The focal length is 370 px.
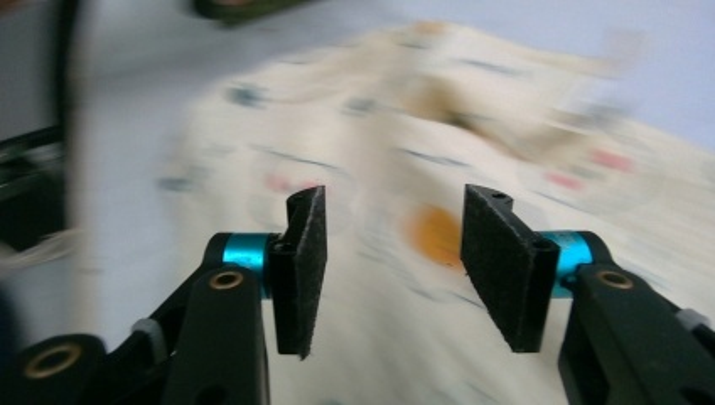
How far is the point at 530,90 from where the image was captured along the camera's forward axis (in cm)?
23.5

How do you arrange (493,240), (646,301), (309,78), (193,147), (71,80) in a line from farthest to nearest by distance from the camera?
1. (71,80)
2. (309,78)
3. (193,147)
4. (493,240)
5. (646,301)

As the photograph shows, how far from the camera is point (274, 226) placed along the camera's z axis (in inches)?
7.27

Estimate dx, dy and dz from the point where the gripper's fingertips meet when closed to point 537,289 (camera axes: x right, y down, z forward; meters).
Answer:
(0.027, 0.009, -0.040)

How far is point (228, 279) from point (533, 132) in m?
0.198

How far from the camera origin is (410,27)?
290 millimetres

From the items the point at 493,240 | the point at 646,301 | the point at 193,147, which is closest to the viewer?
the point at 646,301

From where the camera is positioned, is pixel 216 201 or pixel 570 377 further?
pixel 216 201

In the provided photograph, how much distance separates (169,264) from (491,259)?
0.153 m

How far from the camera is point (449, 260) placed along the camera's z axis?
16.6cm

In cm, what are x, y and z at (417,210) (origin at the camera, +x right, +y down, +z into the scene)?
(3.1, 0.3, 18.4)

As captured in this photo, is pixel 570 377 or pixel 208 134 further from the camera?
pixel 208 134

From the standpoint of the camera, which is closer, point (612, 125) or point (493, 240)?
point (493, 240)

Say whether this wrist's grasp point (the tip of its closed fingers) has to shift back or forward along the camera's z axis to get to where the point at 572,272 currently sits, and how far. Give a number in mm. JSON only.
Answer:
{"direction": "back", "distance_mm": 38}

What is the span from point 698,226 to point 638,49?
15.1 cm

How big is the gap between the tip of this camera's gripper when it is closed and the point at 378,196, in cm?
8.0

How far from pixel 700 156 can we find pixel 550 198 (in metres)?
0.088

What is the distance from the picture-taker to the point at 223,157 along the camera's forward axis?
217 mm

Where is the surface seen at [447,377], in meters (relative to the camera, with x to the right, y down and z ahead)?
(0.035, 0.066, 0.138)

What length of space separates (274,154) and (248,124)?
35mm

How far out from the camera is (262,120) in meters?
0.235

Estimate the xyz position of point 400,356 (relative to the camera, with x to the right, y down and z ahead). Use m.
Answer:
(0.017, 0.060, 0.143)

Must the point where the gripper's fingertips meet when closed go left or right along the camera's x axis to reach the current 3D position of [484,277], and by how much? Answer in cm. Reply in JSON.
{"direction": "right", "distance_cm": 2.3}

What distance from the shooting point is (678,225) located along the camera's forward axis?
16.9cm

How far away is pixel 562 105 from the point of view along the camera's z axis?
224 mm

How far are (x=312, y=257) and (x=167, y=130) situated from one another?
0.634 feet

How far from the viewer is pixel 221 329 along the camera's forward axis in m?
0.056
